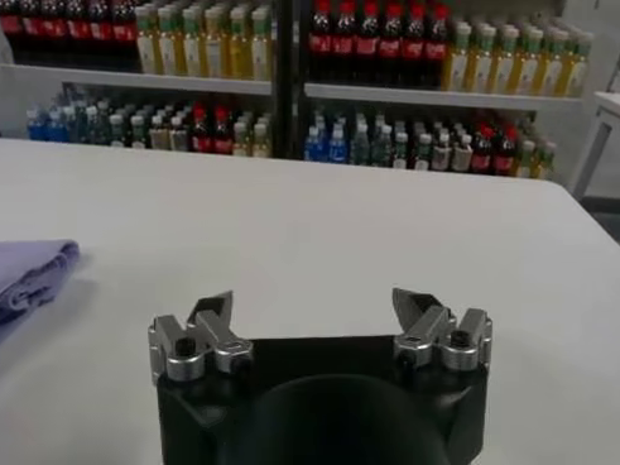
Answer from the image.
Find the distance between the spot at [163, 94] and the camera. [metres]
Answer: 1.62 m
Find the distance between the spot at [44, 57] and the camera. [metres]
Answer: 1.39 m
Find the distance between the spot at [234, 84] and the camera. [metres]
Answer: 1.35 m
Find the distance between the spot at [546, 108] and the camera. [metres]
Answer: 1.31 m
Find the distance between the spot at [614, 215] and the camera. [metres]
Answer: 2.19 m
